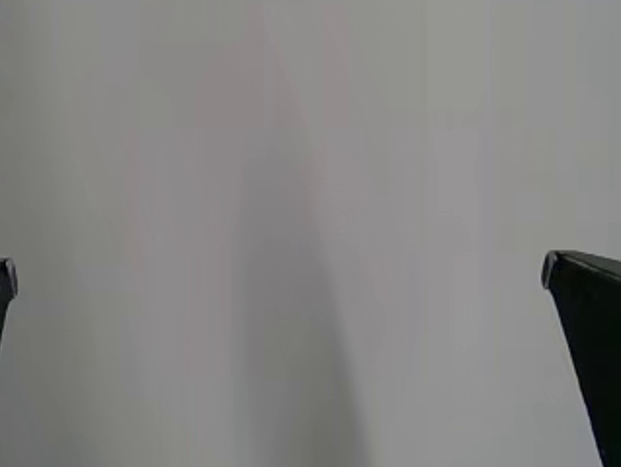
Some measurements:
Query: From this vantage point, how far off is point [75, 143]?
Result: 15.7 cm.
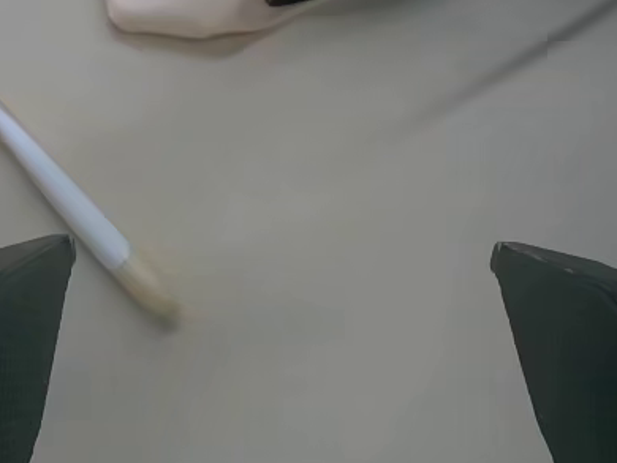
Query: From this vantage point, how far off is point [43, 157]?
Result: 21.3 cm.
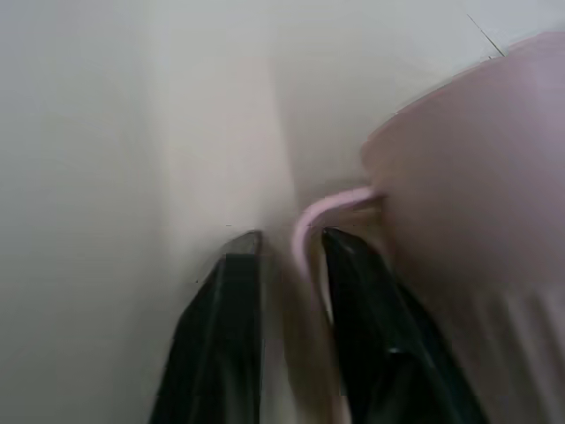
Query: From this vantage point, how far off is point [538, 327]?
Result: 6.4 cm.
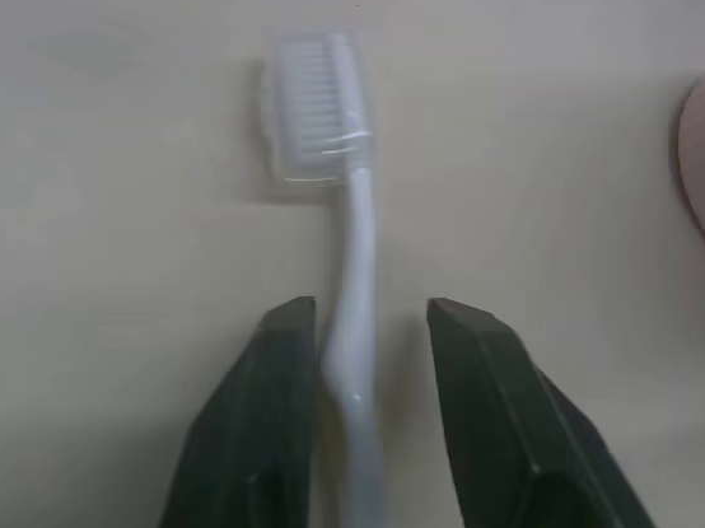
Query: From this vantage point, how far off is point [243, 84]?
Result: 11.7 cm.
